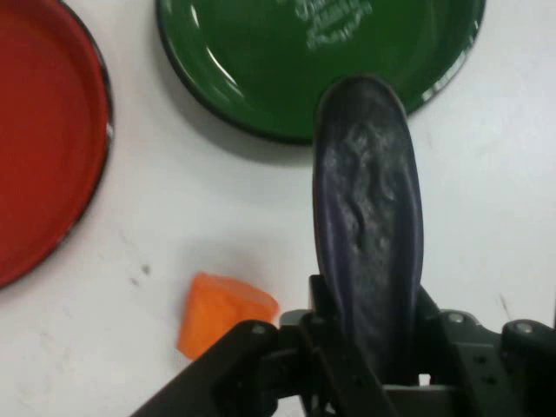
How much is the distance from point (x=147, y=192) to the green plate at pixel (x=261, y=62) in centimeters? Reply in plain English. approx 12.2 centimetres
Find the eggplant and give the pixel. (x=368, y=226)
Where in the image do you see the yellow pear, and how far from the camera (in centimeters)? I can't find the yellow pear in this picture.
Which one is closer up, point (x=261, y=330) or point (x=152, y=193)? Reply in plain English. Closer: point (x=261, y=330)
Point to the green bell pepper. I can't tell, because I don't see any green bell pepper.
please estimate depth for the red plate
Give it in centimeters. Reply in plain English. It's 37.9 centimetres away.
